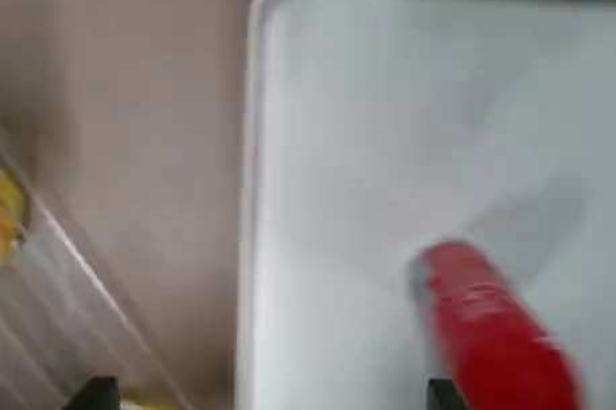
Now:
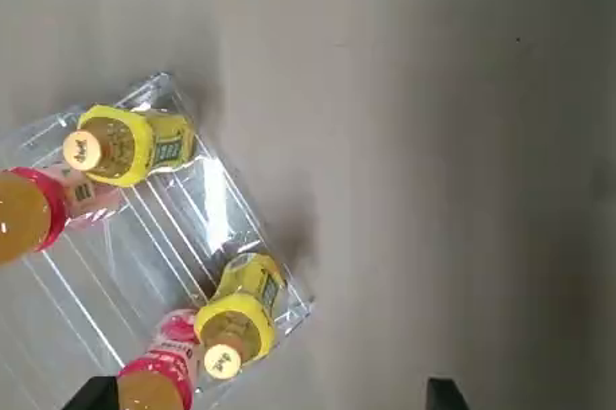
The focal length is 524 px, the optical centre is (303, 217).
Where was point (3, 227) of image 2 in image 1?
out of view
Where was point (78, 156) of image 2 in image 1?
out of view
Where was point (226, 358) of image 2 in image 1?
out of view
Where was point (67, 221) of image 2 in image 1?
out of view
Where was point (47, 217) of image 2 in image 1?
out of view
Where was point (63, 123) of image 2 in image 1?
out of view
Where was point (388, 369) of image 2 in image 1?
out of view
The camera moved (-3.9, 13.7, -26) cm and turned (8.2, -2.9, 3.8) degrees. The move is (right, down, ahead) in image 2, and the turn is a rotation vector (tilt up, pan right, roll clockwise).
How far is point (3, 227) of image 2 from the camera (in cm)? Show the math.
Match in image 1: out of view, so can't triangulate
Depth ≈ 34.0 cm
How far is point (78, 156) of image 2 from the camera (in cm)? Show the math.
Match in image 1: out of view, so can't triangulate
Depth ≈ 37.1 cm
